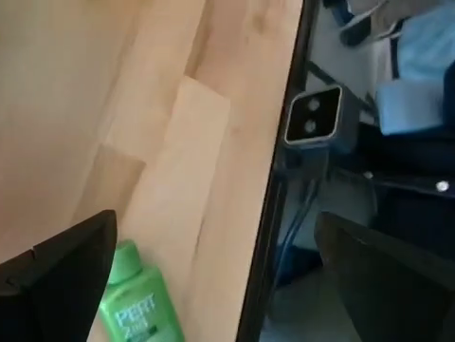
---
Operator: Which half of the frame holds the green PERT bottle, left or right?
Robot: left
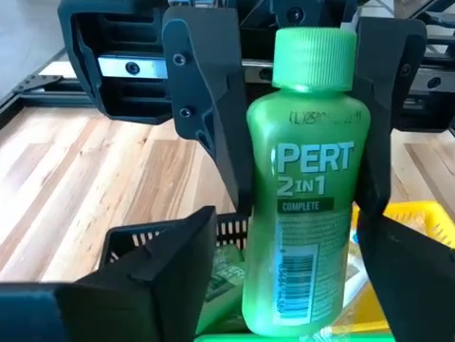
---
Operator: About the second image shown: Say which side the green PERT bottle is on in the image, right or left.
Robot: right
